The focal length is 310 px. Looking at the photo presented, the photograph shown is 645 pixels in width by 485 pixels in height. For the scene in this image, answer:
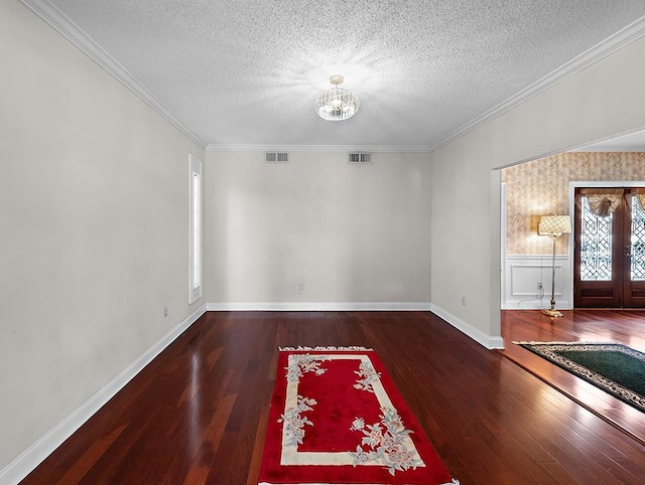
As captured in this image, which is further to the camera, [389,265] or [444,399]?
[389,265]

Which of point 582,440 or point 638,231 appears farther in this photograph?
point 638,231

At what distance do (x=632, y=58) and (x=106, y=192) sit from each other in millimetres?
4015

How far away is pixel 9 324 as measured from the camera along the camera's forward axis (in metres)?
1.69

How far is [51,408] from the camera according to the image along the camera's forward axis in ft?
6.42

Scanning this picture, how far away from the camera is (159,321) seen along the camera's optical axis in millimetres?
3531

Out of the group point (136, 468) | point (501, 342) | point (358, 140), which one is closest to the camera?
point (136, 468)

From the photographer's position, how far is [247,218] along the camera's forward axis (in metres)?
5.18

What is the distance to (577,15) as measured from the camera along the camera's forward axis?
1.97m

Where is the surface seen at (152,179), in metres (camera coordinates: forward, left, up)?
(3.34, 1.84, 0.68)

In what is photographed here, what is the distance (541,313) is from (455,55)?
15.4 feet

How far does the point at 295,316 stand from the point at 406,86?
3.57m

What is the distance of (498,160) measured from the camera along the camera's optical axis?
139 inches

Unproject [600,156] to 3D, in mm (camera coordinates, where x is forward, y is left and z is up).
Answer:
(5492, -4946, 1535)

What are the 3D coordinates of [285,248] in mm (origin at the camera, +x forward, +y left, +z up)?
(5215, 622, -94)

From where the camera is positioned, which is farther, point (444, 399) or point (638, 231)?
point (638, 231)

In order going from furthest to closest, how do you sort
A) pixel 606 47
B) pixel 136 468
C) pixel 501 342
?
pixel 501 342
pixel 606 47
pixel 136 468

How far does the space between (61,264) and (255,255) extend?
10.5ft

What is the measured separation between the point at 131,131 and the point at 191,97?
0.72m

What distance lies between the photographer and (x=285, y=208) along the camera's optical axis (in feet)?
17.0

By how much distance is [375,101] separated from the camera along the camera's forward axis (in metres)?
3.34

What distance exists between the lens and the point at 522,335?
411 centimetres

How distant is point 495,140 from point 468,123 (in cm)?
57
